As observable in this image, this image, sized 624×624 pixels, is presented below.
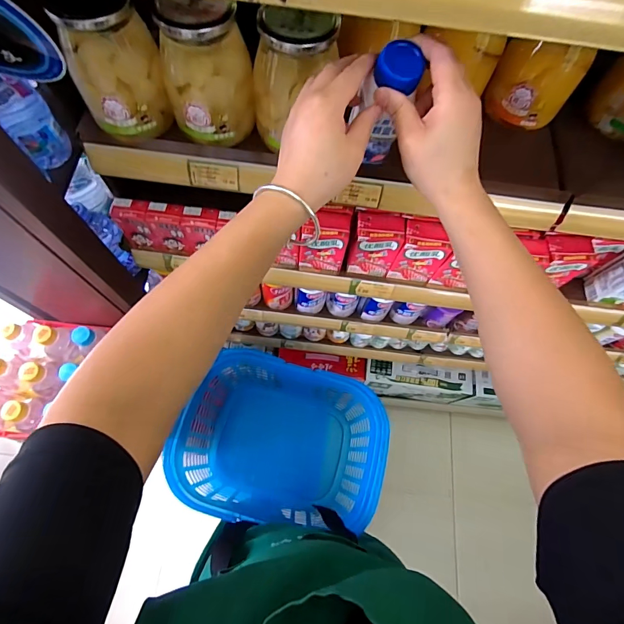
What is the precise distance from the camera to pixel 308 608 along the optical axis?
0.684 feet

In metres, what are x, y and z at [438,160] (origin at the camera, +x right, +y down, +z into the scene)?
(0.104, -0.125, 0.310)

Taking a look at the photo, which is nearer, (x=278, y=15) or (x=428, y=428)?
(x=278, y=15)

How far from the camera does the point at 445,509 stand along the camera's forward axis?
1396 millimetres

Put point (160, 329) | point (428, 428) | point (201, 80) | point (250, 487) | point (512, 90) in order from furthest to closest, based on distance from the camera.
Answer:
point (428, 428) > point (250, 487) > point (512, 90) > point (201, 80) > point (160, 329)

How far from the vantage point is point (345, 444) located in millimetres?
960

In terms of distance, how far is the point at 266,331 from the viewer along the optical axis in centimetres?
94.1

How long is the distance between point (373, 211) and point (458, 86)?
0.234 meters

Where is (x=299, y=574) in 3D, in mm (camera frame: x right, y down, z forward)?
(-9, 193, 276)

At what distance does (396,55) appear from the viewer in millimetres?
317

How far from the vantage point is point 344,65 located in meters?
0.320

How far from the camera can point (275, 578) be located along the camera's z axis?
0.269 meters

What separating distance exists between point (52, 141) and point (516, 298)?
1.855ft

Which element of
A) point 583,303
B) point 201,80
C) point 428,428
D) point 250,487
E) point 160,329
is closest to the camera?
point 160,329

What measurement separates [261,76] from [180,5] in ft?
0.301

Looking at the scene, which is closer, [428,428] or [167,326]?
[167,326]

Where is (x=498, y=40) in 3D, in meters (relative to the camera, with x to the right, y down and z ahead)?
(0.214, -0.311, 0.430)

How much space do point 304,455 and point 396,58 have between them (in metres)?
0.886

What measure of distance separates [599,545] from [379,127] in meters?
0.385

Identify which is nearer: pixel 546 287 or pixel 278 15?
pixel 546 287

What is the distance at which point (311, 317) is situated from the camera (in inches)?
32.33

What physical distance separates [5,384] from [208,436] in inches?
18.00

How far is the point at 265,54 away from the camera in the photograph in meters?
0.378
